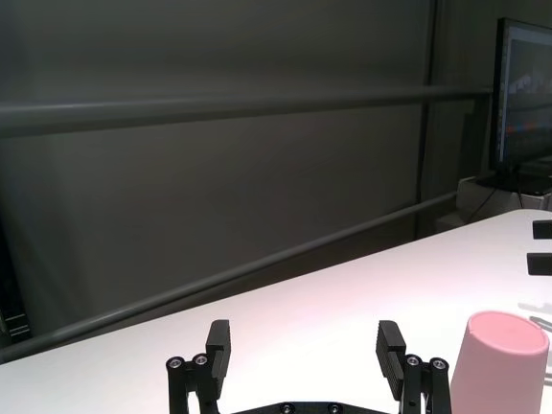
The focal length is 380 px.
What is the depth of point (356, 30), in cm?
109.2
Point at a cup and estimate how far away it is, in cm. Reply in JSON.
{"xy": [499, 373], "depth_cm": 25.2}
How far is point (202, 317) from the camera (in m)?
0.44
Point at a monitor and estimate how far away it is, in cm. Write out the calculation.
Position in the image: (540, 59)
Opposite edges: (533, 159), (542, 27)
Span in the image = sqrt((542 - 533)**2 + (159 - 27)**2) = 132 px
Actual span ~ 36.0 cm
Distance = focal length * actual span / span in the image = 380 * 36.0 / 132 = 103.6 cm
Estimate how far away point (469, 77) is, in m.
1.52
